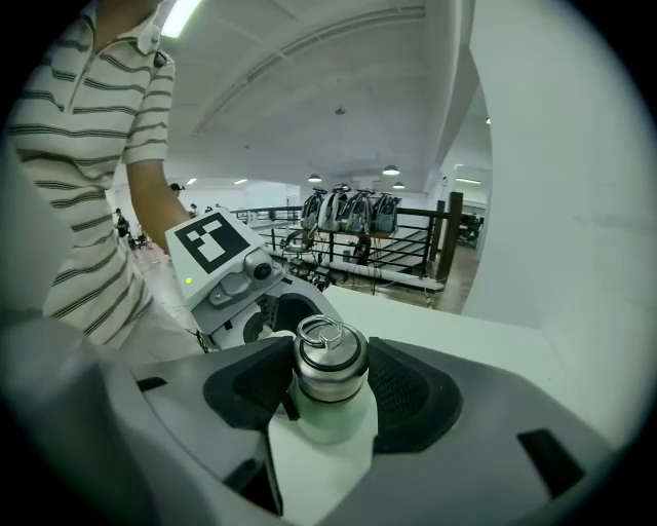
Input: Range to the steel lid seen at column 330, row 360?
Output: Somewhere near 9.8 centimeters.
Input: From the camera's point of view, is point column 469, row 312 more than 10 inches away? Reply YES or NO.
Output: YES.
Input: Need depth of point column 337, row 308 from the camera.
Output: About 33.7 centimeters from the camera.
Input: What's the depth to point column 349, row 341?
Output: 9.7 centimeters, roughly.
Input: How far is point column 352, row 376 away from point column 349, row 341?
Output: About 2.8 centimeters apart.
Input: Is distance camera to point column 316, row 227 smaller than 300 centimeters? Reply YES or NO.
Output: YES.
